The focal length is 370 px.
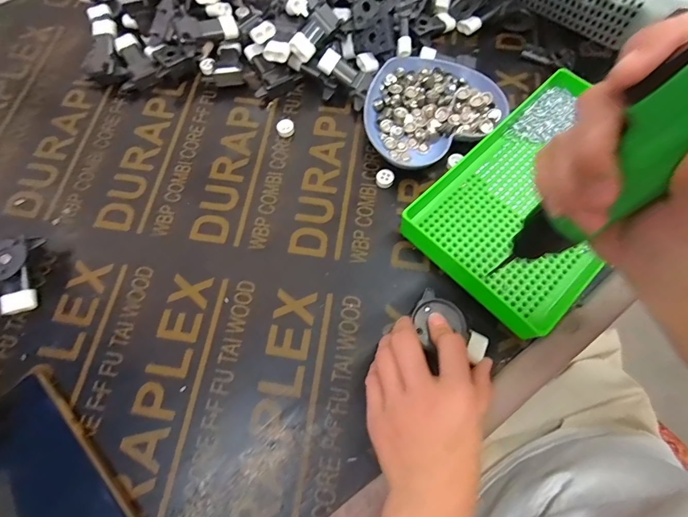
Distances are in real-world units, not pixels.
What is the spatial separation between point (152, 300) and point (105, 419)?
0.10 meters

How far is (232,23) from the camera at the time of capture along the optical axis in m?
0.41

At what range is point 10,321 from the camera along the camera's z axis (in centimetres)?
32.5

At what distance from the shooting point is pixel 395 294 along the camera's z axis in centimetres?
33.3

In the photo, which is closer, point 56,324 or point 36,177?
point 56,324

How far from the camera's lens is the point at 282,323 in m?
0.32

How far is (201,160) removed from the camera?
0.39 m

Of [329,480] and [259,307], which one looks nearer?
[329,480]

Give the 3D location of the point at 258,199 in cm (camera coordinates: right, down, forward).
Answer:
(-8.7, -6.0, 36.8)

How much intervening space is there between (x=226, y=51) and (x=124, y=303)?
0.31 meters

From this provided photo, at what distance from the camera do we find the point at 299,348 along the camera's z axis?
0.31 m

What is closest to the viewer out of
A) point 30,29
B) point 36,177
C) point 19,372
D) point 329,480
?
point 329,480

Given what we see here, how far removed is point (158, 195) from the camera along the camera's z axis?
372 millimetres

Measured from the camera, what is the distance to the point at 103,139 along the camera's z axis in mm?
400

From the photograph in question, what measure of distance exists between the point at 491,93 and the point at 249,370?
0.36 meters

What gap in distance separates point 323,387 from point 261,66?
351mm

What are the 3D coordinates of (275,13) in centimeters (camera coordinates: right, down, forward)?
(-7.6, -27.1, 40.3)

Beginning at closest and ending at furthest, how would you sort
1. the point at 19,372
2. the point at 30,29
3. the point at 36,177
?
the point at 19,372 < the point at 36,177 < the point at 30,29

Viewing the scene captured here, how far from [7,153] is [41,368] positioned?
0.25 meters

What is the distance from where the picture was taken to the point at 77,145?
0.40 m

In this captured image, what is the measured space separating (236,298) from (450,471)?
21.7cm

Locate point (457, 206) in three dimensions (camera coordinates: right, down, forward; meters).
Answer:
(0.108, -0.050, 0.350)

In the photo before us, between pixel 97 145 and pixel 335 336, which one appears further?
pixel 97 145
